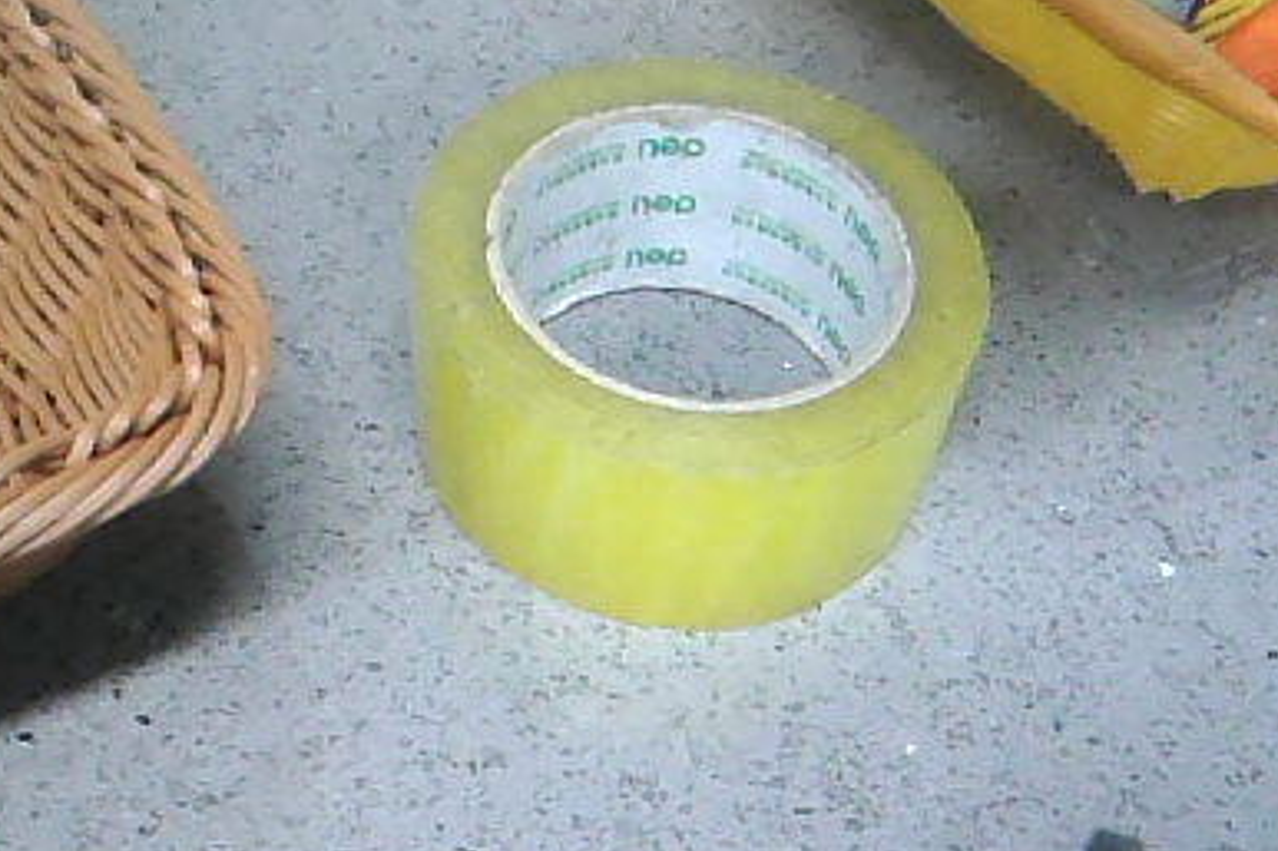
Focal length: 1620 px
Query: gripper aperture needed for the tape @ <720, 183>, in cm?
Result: 10cm.
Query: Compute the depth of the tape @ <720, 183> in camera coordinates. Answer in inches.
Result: 14in.
